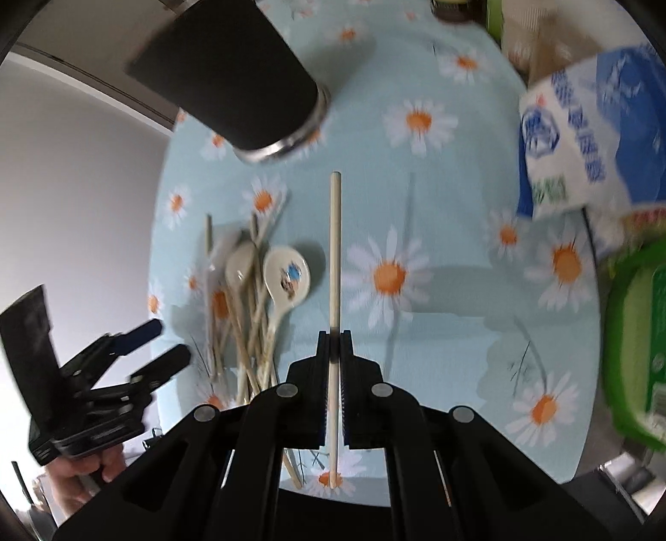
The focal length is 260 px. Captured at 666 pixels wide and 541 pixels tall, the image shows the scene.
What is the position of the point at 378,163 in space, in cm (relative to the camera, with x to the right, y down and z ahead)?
(3.6, -8.4, 19.4)

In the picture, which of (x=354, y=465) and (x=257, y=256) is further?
(x=257, y=256)

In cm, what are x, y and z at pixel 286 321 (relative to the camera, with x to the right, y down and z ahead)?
(-3.7, 4.0, 20.4)

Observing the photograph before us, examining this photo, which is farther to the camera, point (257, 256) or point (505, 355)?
point (257, 256)

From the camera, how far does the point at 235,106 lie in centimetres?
16.5

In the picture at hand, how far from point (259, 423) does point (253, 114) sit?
0.211 meters

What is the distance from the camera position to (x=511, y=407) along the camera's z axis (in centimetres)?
13.2

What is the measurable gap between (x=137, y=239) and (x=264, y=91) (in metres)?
1.465

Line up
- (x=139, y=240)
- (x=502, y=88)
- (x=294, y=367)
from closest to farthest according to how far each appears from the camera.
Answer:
(x=294, y=367)
(x=502, y=88)
(x=139, y=240)

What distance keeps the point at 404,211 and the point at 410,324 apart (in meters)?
0.080

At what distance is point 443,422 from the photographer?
6.6 cm

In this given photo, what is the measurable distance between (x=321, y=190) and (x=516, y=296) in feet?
0.552

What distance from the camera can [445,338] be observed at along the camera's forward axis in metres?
0.159

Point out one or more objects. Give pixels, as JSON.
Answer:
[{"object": "single chopstick", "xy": [335, 248]}]

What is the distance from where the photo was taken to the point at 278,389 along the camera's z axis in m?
0.077

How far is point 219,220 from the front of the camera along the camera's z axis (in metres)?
0.249

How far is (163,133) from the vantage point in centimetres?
128.5

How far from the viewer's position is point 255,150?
230 millimetres
